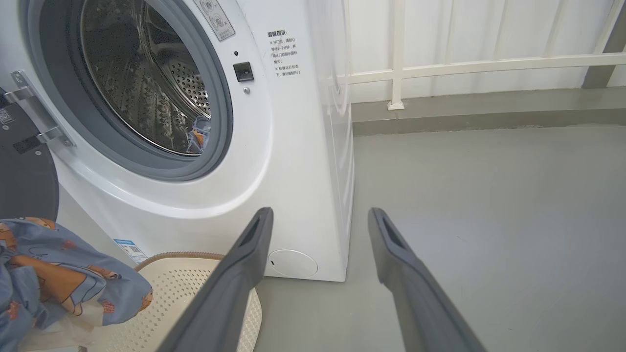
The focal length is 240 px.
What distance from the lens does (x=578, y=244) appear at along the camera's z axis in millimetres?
514

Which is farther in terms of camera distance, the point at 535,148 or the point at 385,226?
the point at 535,148

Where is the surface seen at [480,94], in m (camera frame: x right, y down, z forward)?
(0.755, -0.370, 1.072)

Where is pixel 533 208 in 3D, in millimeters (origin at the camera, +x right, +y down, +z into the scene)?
(583, 88, 618)

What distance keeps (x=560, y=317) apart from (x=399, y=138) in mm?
732

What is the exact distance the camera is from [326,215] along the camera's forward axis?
404mm

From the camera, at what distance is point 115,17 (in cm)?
50.0

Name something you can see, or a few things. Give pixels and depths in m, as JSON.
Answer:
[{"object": "floor", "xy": [488, 195], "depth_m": 0.680}]

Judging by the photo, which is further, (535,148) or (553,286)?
(535,148)

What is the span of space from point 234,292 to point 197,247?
0.550m

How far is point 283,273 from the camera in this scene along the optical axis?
1.810ft

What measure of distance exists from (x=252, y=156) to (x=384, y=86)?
899mm

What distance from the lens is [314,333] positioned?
47.0cm

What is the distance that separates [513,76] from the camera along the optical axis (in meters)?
1.006

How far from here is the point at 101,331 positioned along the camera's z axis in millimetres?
407

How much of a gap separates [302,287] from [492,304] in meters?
0.389

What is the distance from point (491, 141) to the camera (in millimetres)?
891
